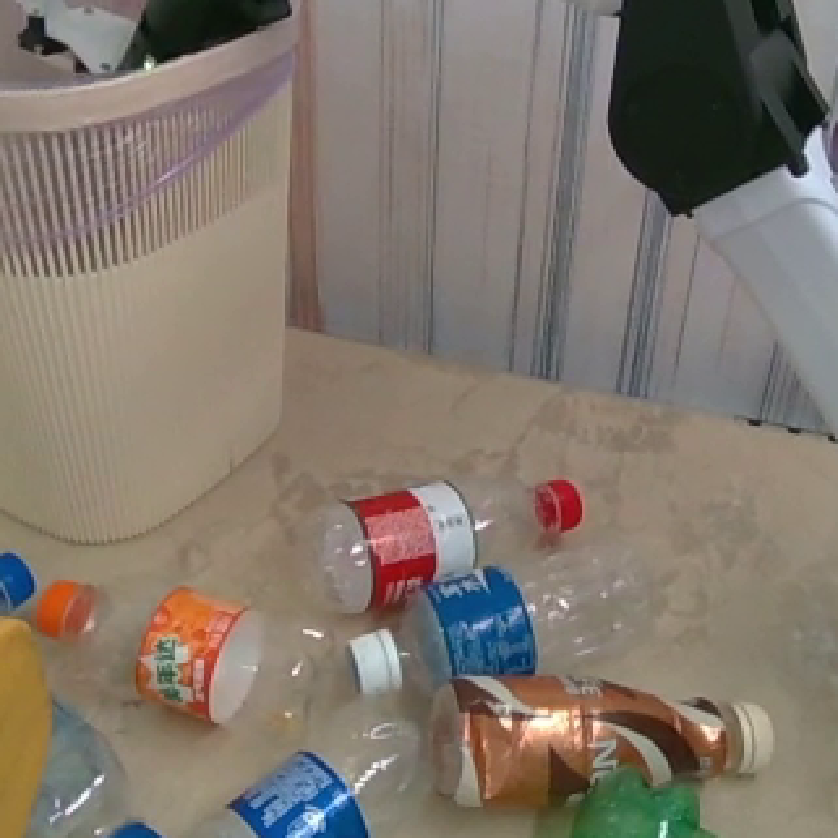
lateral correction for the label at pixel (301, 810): Left
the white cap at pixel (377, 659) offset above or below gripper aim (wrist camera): Down: 32.1cm
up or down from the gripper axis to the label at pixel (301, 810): Down
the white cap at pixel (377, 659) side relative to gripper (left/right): Left
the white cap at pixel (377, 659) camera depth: 50.8cm
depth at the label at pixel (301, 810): 42.4cm
